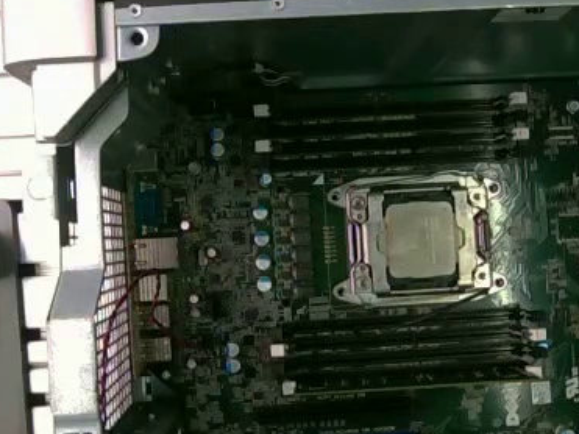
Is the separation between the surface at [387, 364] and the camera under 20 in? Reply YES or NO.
YES.
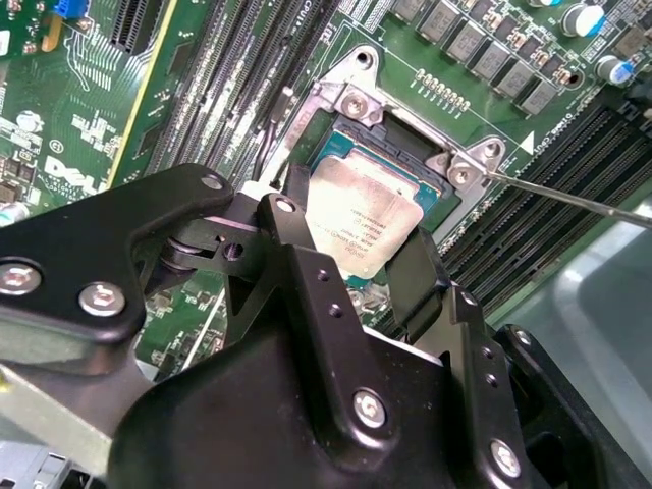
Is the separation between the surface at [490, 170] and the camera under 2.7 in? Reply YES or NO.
NO.
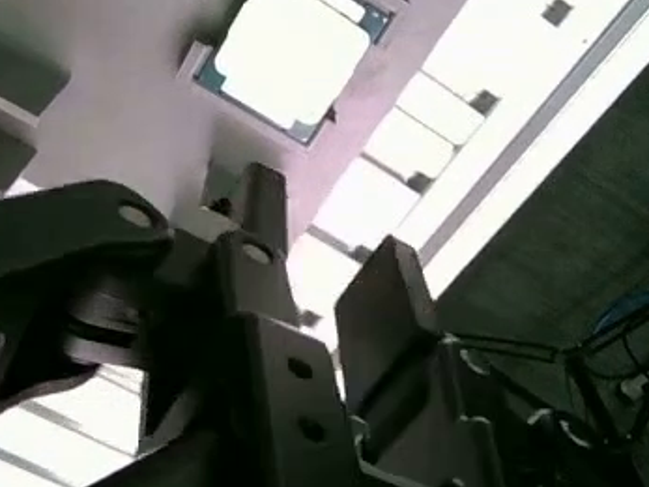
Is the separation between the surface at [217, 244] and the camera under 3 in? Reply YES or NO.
NO.
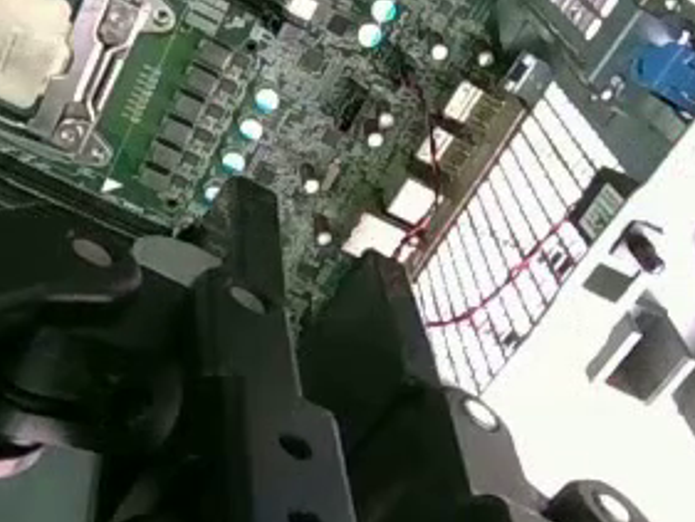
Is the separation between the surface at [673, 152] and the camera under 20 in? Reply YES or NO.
YES.
